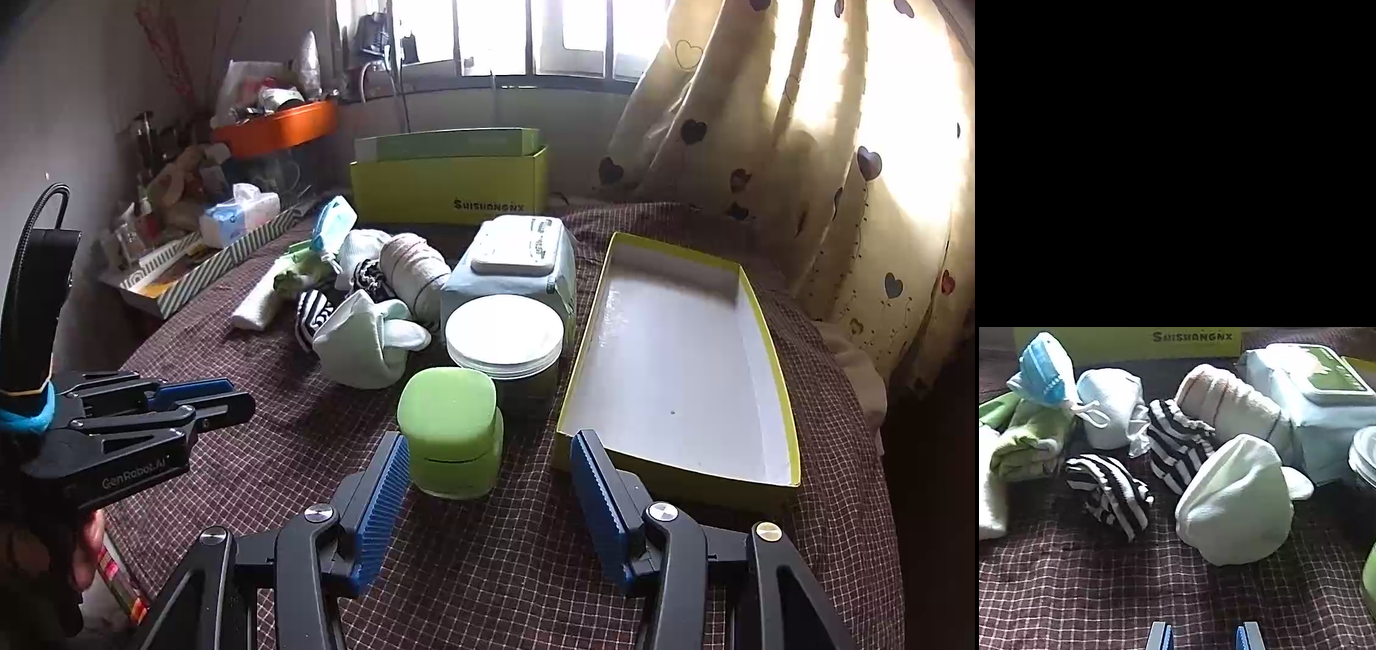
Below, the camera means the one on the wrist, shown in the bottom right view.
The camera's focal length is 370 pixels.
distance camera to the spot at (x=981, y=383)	0.406 m
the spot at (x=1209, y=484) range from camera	0.192 m
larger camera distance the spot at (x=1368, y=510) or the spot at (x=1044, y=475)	the spot at (x=1044, y=475)
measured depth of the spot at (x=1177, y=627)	0.180 m
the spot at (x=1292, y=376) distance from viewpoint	0.264 m
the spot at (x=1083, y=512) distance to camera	0.237 m
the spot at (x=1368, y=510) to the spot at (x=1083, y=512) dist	0.181 m
